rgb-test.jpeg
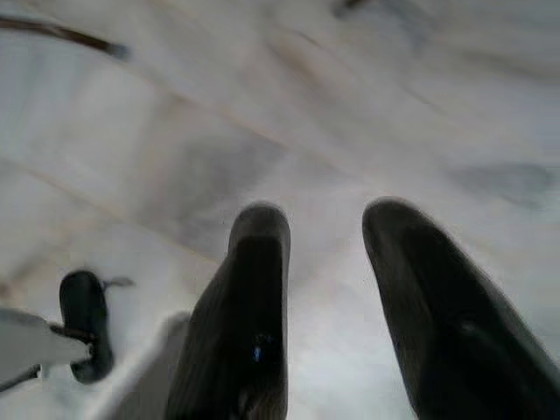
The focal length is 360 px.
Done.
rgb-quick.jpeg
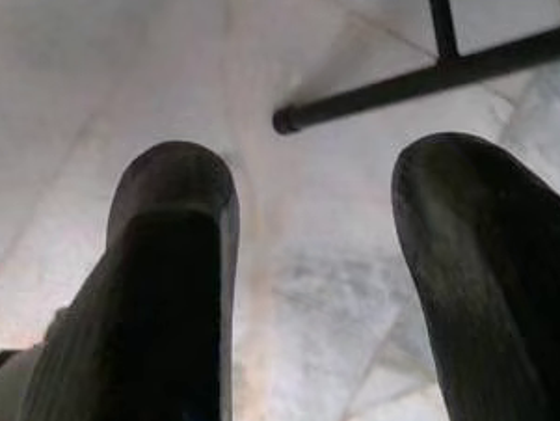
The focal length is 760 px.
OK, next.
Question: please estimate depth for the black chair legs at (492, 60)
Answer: 0.457 meters

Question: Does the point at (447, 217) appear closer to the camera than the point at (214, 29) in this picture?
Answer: yes

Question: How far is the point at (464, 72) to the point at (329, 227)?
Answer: 0.224 meters

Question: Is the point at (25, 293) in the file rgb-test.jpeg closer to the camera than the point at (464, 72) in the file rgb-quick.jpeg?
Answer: no

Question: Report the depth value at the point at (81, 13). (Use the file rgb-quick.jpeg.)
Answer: 0.618 meters

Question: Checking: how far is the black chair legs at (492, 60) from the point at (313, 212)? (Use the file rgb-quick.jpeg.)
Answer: 0.239 meters

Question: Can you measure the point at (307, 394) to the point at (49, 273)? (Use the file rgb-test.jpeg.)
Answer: 0.526 meters

